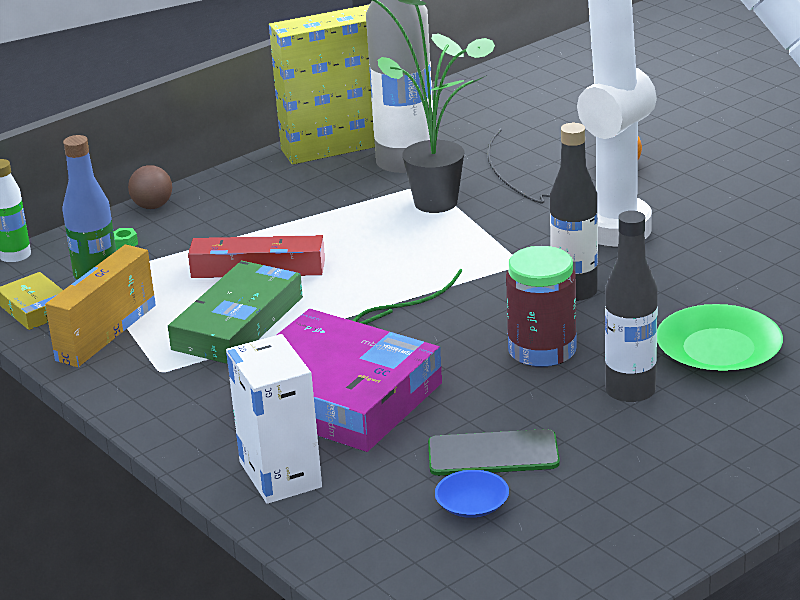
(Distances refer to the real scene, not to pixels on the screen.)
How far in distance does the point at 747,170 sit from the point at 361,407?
84.0 centimetres

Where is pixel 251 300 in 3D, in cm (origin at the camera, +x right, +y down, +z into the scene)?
(-18.8, 0.1, 239.8)

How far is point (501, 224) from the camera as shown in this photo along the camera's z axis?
8.573 feet

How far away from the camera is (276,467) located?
2.07 metres

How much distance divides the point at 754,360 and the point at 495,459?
1.184ft

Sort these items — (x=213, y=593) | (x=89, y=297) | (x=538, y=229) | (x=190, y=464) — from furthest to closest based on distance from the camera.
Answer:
(x=213, y=593) → (x=538, y=229) → (x=89, y=297) → (x=190, y=464)

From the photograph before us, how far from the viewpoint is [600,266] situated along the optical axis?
2.50 m

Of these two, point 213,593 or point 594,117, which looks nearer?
point 594,117

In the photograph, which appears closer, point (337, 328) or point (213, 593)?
point (337, 328)

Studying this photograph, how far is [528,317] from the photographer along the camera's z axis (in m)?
2.26

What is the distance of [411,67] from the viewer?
268.4cm

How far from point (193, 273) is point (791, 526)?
2.975ft

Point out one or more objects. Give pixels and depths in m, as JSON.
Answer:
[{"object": "box", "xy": [322, 84], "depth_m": 2.762}]

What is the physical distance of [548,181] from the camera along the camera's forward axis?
2.72 m

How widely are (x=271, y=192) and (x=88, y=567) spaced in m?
0.75

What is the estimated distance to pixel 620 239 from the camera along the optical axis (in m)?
2.14

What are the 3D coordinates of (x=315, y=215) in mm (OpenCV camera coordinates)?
(-119, -119, 2665)

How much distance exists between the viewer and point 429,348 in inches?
88.49
